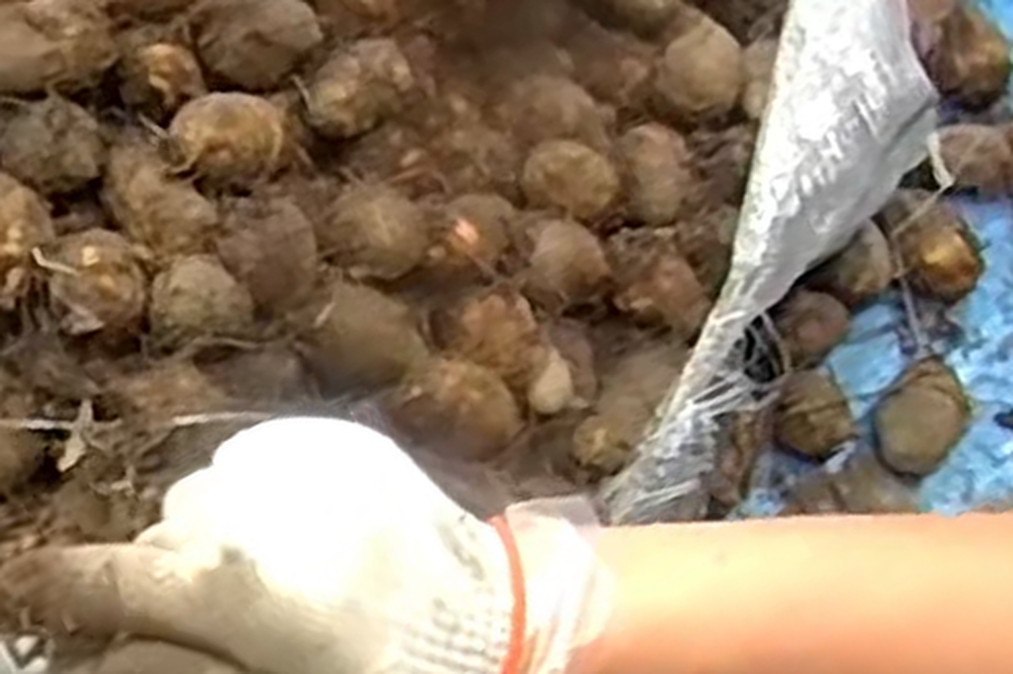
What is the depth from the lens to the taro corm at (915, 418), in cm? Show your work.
Edge pixels: (956, 374), (881, 463)
Physical size across the line of sight ≈ 5.7 cm
Apparent size = √((956 - 881)² + (463 - 374)²) = 116 px
Focal length ≈ 1360 px
Depth = focal length · physical size / apparent size = 1360 · 5.7 / 116 = 66.8 cm
